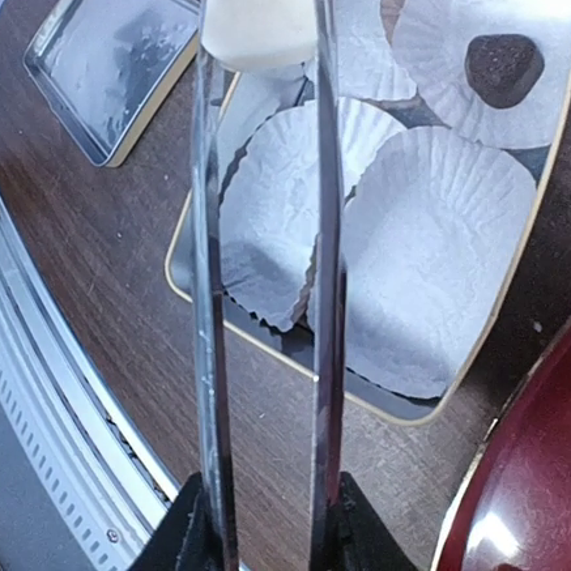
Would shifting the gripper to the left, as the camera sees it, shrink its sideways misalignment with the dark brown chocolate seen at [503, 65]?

no

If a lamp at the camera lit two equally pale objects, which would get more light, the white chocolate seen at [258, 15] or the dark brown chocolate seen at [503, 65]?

the white chocolate

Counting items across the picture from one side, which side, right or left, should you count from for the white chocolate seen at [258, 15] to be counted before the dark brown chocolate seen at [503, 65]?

left

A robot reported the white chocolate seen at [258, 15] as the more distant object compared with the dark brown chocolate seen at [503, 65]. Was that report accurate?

no

